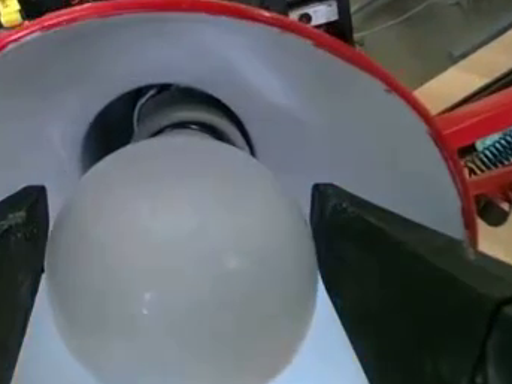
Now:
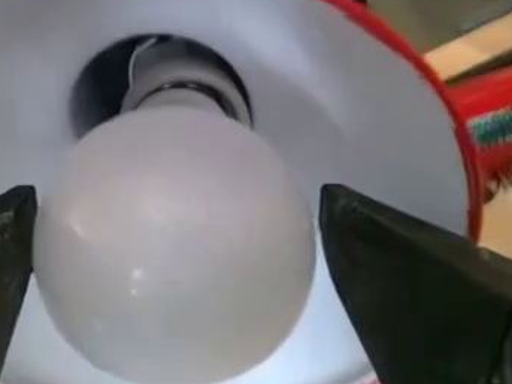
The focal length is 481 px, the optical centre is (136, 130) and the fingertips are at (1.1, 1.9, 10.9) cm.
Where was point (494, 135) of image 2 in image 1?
[504, 155]
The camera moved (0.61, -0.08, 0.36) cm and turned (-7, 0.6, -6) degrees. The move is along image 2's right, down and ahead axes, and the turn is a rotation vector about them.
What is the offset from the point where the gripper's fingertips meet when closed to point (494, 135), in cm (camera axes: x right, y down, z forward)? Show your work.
Match in image 1: (504, 155)
Lens distortion: small
Without the rotation = (504, 155) rotated by (7, -0.6, 6) degrees = (493, 134)
Parallax in x = 493 − 494 = -1 px, too small to triangulate
Depth by eye ≈ 16.5 cm
Right of the camera = (x − centre x) × depth ÷ focal length = (494 − 136) × 16.5 ÷ 481 = 12.3 cm
Down from the camera = (y − centre y) × depth ÷ focal length = (135 − 130) × 16.5 ÷ 481 = 0.2 cm
Offset = (right, down, depth) − fingertips = (12.3, 0.2, 16.5) − (1.1, 1.9, 10.9) = (11.2, -1.7, 5.6) cm
Would closing now pinch that exact spot? no
